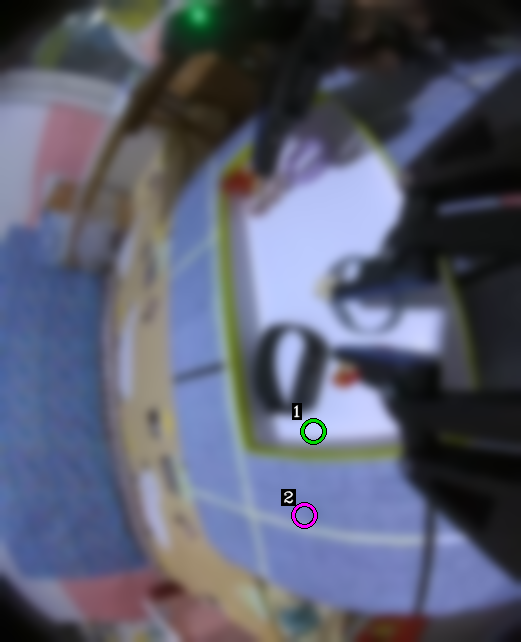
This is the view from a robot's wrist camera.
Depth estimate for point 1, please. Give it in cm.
16.2
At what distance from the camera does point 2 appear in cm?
15.4
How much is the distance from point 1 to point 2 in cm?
7.7
